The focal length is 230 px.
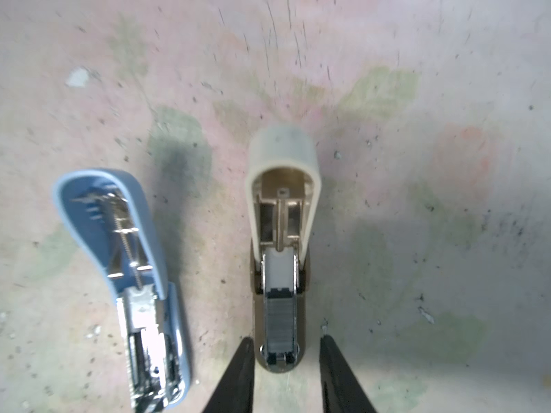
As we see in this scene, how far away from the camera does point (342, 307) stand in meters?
0.127

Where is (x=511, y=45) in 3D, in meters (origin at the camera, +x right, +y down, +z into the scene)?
(0.145, -0.092, 0.141)

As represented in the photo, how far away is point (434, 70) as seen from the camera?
139mm

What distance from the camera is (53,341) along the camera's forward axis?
0.123 metres

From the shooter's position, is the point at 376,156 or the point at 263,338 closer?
the point at 263,338

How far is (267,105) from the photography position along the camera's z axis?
0.442 feet

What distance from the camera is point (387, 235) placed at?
0.131 meters

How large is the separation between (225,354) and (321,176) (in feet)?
0.347

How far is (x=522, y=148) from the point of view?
136 millimetres

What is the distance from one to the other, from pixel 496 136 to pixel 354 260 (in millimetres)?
112

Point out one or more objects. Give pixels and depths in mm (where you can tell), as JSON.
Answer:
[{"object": "cream stapler", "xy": [282, 160]}, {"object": "table", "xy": [448, 179], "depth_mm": 134}, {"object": "blue stapler", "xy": [133, 285], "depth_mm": 111}]

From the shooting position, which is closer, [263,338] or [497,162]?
[263,338]

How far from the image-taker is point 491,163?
0.444 feet

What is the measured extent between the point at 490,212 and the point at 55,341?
25.1cm

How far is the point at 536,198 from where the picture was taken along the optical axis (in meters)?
0.134

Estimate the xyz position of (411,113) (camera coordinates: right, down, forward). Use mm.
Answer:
(80, -51, 136)

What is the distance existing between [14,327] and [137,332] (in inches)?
2.77
